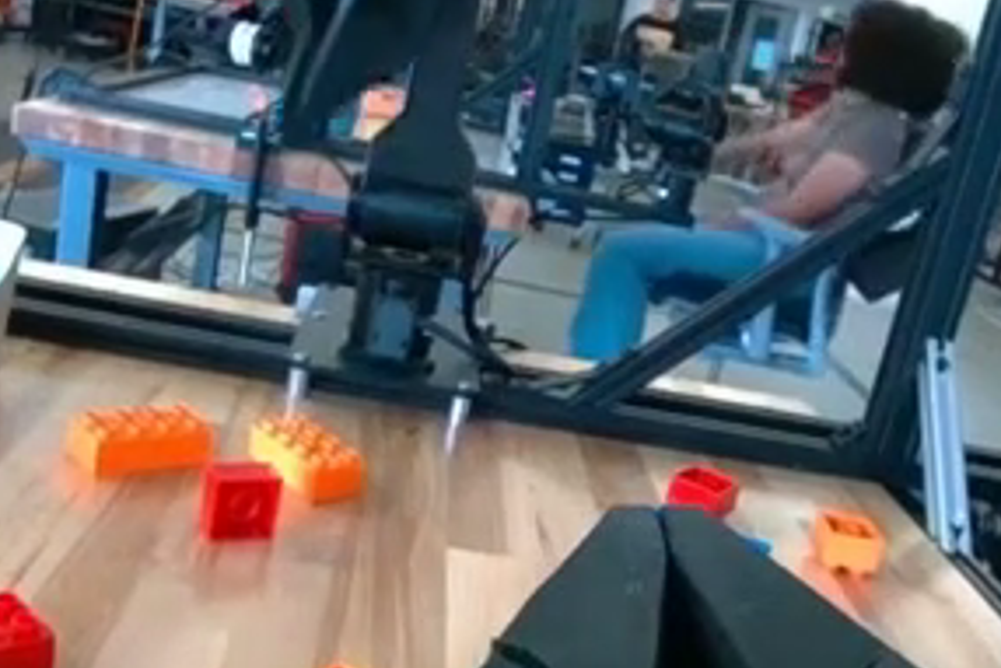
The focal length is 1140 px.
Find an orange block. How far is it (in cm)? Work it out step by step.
Pixel: (148, 438)
Edges: (67, 447), (207, 434)
Span in pixels = √((207 − 67)² + (447 − 434)²) = 141 px
True span ≈ 6.8 cm
Distance = focal length × true span / span in pixels = 1140 × 6.8 / 141 = 55.0 cm
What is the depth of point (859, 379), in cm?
90.9
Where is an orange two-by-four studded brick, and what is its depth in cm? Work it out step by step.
Pixel: (320, 463)
Edges: (259, 421), (357, 494)
Span in pixels = √((357 − 259)² + (494 − 421)²) = 122 px
True span ≈ 6.8 cm
Distance = focal length × true span / span in pixels = 1140 × 6.8 / 122 = 63.5 cm
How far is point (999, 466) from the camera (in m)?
0.846
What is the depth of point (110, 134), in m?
1.693
